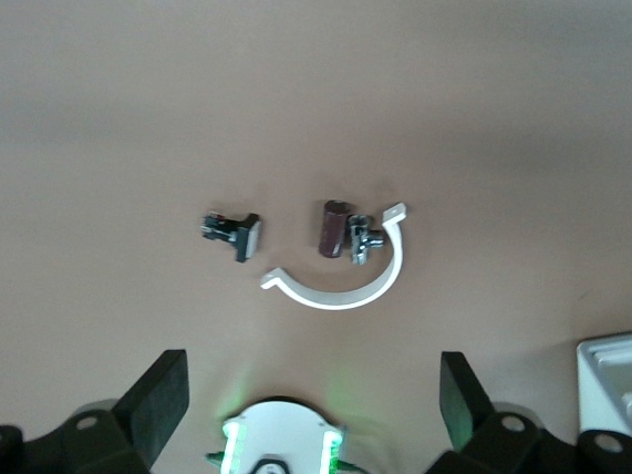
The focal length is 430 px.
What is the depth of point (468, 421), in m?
0.118
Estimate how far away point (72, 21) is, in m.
0.402
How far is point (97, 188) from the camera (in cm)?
49.2
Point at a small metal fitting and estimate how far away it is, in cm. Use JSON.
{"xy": [363, 238], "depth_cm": 48.8}
